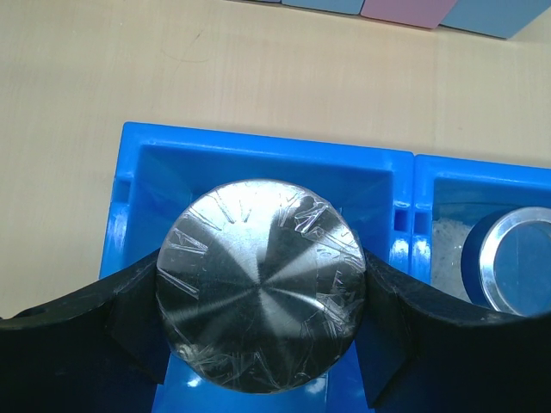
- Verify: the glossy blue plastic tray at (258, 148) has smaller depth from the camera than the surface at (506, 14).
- Yep.
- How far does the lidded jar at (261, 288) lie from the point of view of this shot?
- Maybe 11.3cm.
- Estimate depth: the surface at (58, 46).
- It's roughly 29.2cm from the lens.
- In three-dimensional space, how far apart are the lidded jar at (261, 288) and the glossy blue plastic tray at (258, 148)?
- I'd say 8.3cm.
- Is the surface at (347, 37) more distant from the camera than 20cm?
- Yep.
